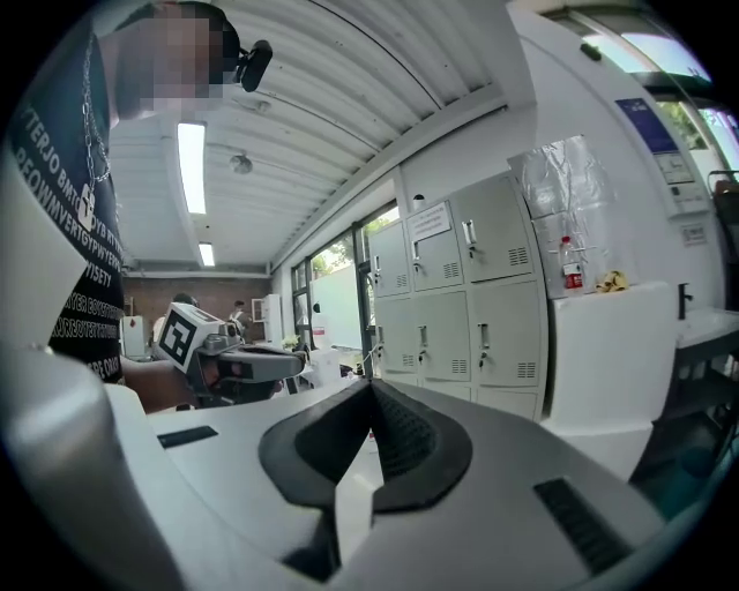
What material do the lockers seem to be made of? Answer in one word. Metal
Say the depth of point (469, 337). 705 mm
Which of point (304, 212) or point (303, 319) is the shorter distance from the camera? point (304, 212)
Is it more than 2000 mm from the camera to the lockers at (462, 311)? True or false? false
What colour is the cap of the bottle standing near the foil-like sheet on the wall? Red
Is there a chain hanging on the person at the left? Yes, a chain hangs down the front of the person at the left.
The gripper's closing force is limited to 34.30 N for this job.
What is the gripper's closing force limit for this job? 34.30 N
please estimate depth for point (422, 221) 874 mm
